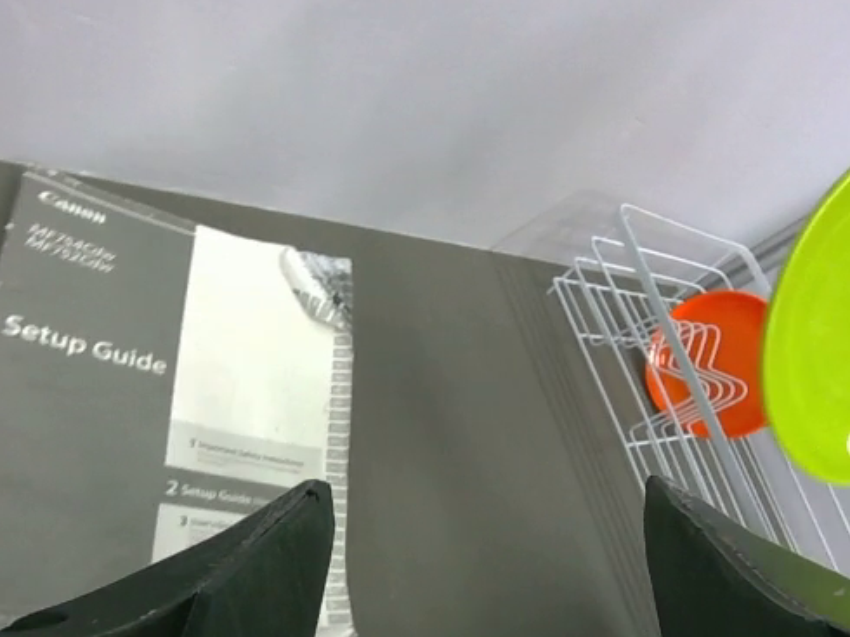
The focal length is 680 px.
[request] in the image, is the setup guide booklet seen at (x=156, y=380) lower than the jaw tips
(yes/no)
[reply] No.
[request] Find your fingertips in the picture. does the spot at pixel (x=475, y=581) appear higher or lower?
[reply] In the picture, the spot at pixel (x=475, y=581) appears lower than the fingertips.
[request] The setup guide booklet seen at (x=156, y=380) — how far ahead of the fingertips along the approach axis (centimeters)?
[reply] 14.6 centimeters along the approach axis.
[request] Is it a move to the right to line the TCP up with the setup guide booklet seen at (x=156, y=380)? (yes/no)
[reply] no
